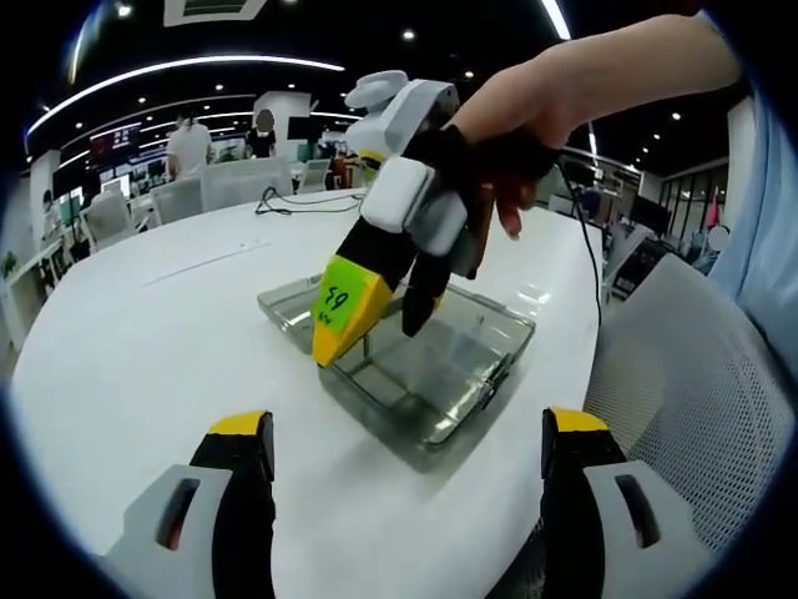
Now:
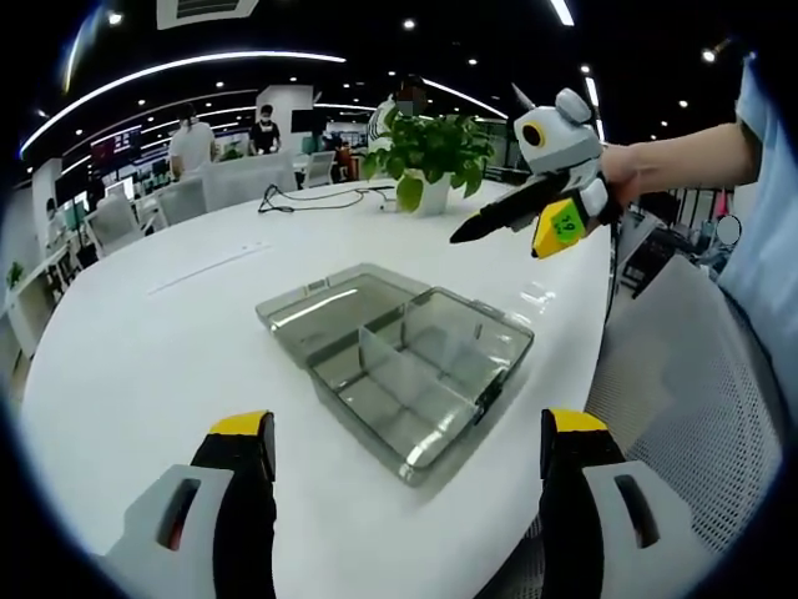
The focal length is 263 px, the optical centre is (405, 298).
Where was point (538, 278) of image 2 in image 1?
[534, 280]
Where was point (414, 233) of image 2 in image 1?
hidden
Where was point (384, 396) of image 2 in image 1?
[390, 383]
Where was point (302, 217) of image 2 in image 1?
[300, 219]
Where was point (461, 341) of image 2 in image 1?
[464, 332]
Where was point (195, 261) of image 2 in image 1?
[192, 257]
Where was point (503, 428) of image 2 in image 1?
[508, 415]
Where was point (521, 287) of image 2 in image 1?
[519, 288]
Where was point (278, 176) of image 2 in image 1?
[273, 182]
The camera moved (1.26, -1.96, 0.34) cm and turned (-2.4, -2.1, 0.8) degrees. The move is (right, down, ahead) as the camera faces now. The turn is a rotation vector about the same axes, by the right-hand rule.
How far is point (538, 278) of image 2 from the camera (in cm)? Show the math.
Same point in image 1: (534, 280)
Lens distortion: too large to triangulate
Depth by eye ≈ 41.5 cm
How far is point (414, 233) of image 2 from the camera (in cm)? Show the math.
Same point in image 1: hidden, so can't triangulate
Depth by eye ≈ 56.1 cm
